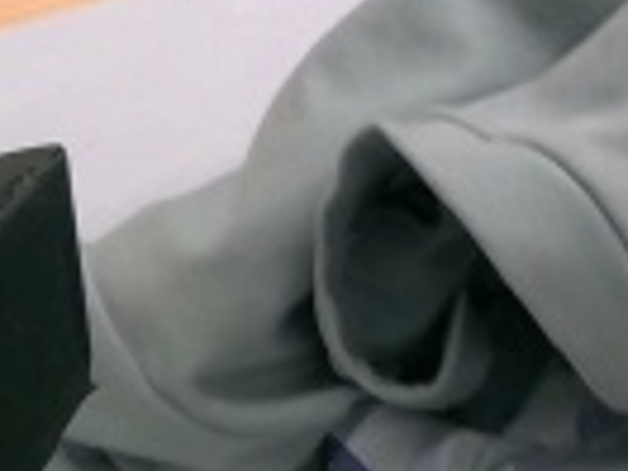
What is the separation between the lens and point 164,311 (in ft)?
0.79

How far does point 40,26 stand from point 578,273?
335 mm

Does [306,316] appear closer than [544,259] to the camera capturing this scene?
No

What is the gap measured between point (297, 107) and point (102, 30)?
228mm

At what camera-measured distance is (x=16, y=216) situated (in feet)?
0.28

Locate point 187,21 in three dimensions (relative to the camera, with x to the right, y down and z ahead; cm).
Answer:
(-5.4, -9.4, 45.4)

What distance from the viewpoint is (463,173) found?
16.9 centimetres

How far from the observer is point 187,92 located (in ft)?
1.37

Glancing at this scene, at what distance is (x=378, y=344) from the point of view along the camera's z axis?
23.5 centimetres

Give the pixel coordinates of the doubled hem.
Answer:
[559, 206]

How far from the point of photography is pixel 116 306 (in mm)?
248

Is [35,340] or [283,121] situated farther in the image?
[283,121]

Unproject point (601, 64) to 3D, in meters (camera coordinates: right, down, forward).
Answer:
(0.054, -0.032, 0.188)

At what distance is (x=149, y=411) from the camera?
24.4 cm

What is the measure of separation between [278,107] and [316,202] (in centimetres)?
3.3

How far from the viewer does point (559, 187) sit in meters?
0.16

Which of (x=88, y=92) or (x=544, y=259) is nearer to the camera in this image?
(x=544, y=259)

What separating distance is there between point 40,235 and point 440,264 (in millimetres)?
143
